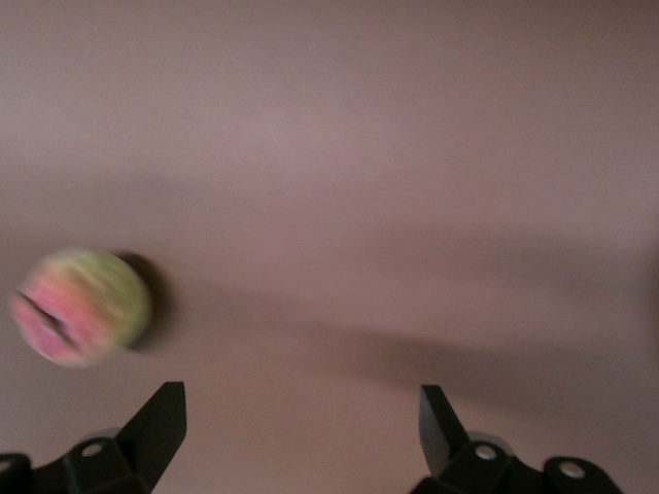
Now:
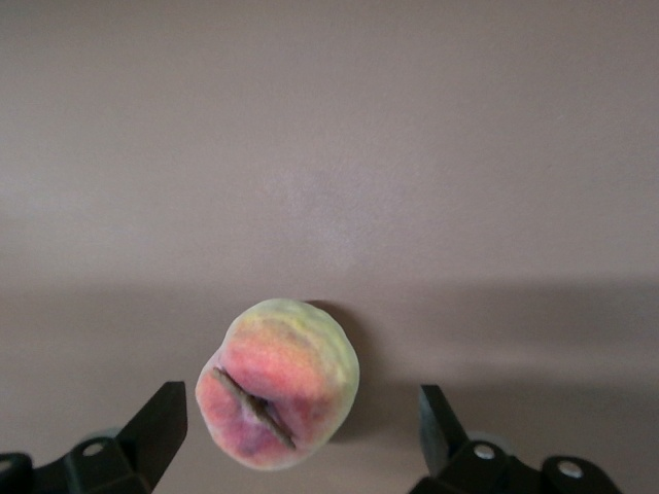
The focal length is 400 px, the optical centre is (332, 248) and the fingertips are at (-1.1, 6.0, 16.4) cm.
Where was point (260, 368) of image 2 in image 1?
[53, 300]
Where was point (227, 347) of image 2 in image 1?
[34, 281]
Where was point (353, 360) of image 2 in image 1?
[136, 301]
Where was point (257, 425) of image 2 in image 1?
[51, 335]
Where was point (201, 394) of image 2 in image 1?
[15, 310]
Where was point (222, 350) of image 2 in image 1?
[32, 283]
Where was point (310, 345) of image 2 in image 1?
[96, 289]
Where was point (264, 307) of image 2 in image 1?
[67, 255]
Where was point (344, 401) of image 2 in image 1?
[120, 328]
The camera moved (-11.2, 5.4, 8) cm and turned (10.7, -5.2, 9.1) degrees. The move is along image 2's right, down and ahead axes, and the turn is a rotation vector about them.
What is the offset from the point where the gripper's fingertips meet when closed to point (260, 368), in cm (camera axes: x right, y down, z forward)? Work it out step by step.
Match in image 1: (53, 300)
Lens distortion: small
With the camera's turn undone = (53, 300) rotated by (-10.7, 5.2, -9.1) degrees = (108, 415)
Parallax in x = 108 - 260 = -152 px
Pixels from centre = 108 - 332 = -224 px
Depth = (focal length * move right - pixels from centre * move ahead) / parallax = (400 * (-11.2) - (-224) * 8) / (-152) = (-4480 - (-1792)) / (-152) = -2688 / (-152) = 17.7 cm
Right of the camera = (x - centre x) * depth / focal length = (260 - 332) * 17.7 / 400 = -3.2 cm
Down from the camera = (y - centre y) * depth / focal length = (368 - 248) * 17.7 / 400 = 5.3 cm
Offset = (right, down, depth) - fingertips = (-3.2, 5.3, 17.7) - (-1.1, 6.0, 16.4) = (-2.1, -0.7, 1.3) cm
Would the fingertips close on that exact spot? maybe
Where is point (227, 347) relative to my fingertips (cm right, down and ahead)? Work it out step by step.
Match in image 1: (34, 281)
Lens distortion: small
With the camera's turn undone = (34, 281) rotated by (-10.7, 5.2, -9.1) degrees = (90, 398)
Parallax in x = 90 - 227 = -137 px
Pixels from centre = 90 - 332 = -242 px
Depth = (focal length * move right - pixels from centre * move ahead) / parallax = (400 * (-11.2) - (-242) * 8) / (-137) = (-4480 - (-1936)) / (-137) = -2544 / (-137) = 18.6 cm
Right of the camera = (x - centre x) * depth / focal length = (227 - 332) * 18.6 / 400 = -4.9 cm
Down from the camera = (y - centre y) * depth / focal length = (347 - 248) * 18.6 / 400 = 4.6 cm
Offset = (right, down, depth) - fingertips = (-4.9, 4.6, 18.6) - (-1.1, 6.0, 16.4) = (-3.8, -1.4, 2.2) cm
Would the fingertips close on that exact spot? no
